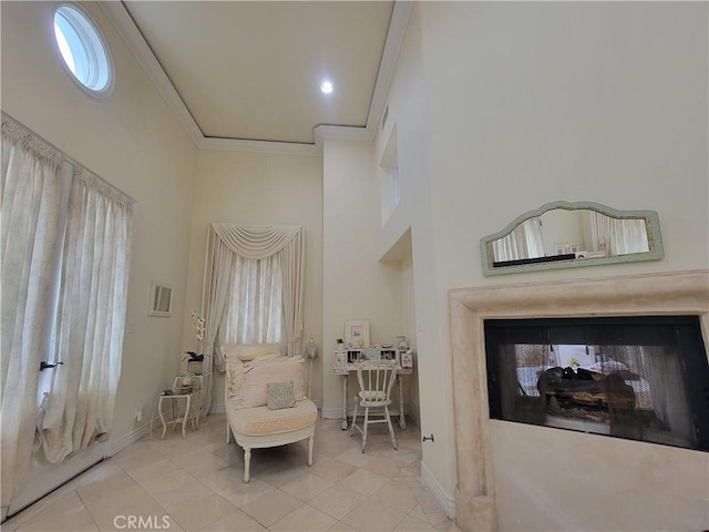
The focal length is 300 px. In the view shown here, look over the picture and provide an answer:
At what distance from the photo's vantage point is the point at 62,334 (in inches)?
93.8

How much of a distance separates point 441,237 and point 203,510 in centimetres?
260

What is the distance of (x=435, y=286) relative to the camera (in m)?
2.27

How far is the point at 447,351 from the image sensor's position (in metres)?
2.17

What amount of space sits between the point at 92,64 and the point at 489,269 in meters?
4.16

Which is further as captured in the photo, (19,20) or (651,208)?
(19,20)

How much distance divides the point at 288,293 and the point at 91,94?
3.12m

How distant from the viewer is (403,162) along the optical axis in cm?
318

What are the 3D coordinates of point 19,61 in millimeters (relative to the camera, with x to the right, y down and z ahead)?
(-2379, -1451, 2109)

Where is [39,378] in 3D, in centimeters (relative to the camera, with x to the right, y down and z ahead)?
(-234, 83, 221)

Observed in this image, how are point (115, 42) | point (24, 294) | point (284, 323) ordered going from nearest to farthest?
point (24, 294)
point (115, 42)
point (284, 323)

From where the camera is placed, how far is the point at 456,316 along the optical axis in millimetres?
2072

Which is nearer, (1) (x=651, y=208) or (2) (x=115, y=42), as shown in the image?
(1) (x=651, y=208)

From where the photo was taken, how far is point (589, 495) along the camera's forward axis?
1674 mm

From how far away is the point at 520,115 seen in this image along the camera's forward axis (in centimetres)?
207

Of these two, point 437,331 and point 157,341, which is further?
point 157,341

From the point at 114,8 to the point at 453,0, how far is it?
3.24 metres

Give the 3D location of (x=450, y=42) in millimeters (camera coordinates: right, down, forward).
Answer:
(811, -1890, 2516)

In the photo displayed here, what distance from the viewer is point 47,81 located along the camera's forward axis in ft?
7.61

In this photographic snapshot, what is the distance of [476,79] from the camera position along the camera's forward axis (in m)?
2.30

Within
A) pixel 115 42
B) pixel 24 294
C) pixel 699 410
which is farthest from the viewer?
pixel 115 42

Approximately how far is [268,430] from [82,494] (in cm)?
141

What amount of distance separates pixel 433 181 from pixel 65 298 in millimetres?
3120
